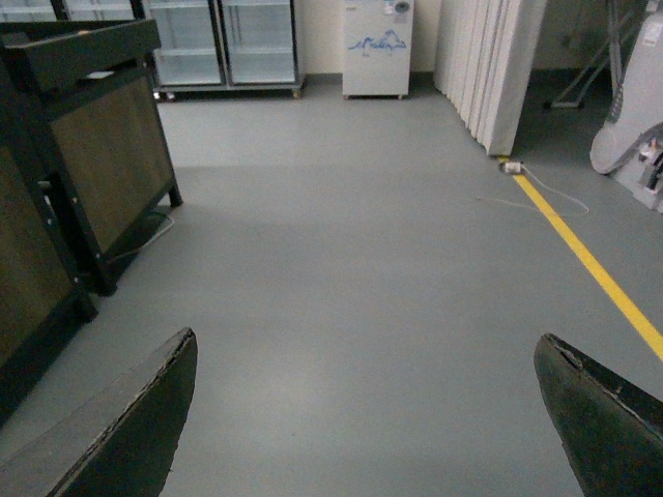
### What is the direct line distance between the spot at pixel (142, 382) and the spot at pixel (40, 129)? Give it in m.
Just about 1.197 meters.

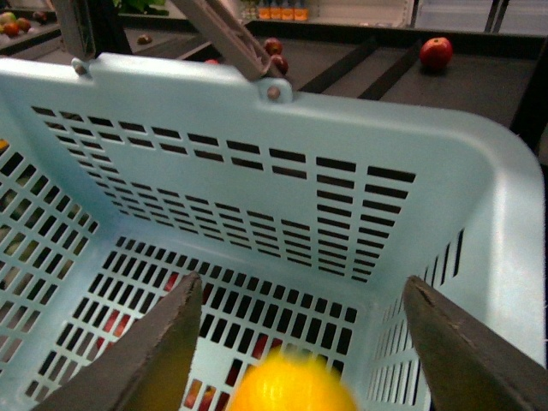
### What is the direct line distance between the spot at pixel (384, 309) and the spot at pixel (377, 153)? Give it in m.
Just about 0.172 meters.

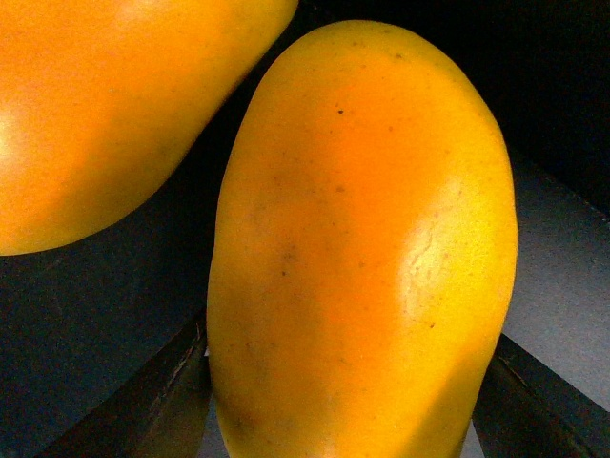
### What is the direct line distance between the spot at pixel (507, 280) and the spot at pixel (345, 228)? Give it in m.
Just about 0.035 meters.

